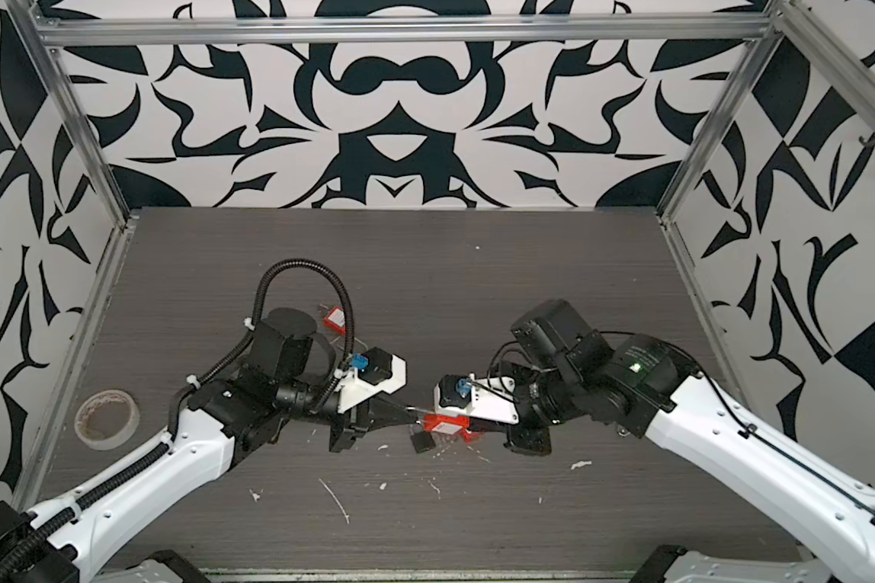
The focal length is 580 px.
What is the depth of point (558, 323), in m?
0.579
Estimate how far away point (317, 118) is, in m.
1.129
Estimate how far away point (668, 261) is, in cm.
118.3
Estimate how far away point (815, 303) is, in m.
0.878
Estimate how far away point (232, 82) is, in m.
1.056
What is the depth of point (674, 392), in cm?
50.3
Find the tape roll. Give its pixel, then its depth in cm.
(105, 421), 93.2 cm
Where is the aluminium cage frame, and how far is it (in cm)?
(771, 23), 93.9 cm
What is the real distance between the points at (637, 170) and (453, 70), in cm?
46.9
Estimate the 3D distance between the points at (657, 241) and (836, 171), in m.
0.391
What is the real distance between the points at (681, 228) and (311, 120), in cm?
84.0
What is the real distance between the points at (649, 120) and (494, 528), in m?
0.817
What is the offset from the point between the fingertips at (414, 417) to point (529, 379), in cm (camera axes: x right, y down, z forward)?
12.5, -5.9, -6.7
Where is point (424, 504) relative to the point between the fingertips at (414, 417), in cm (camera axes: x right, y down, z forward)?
2.6, 16.6, 14.0
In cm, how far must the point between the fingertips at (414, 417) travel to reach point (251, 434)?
22.0
